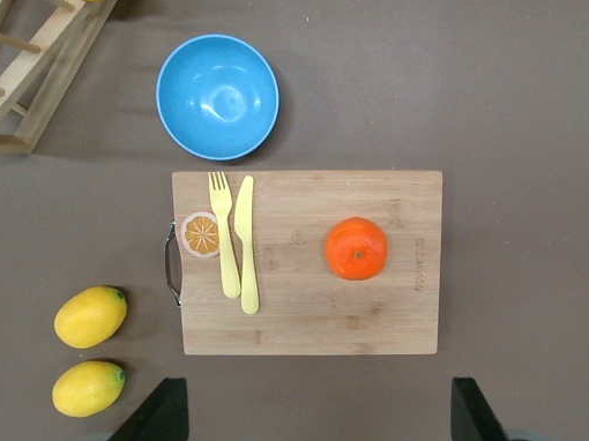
[request] How far is the orange seen at (357,247) from the end effector fingertips?
[reply] Something like 33 centimetres.
[request] Compute the lateral displacement of the cutting board seen at (313,312) from the center of the fingertips.
[reply] Looks like 4 centimetres left.
[request] how much further forward from fingertips to the cutting board seen at (313,312)
[reply] Close to 40 centimetres.
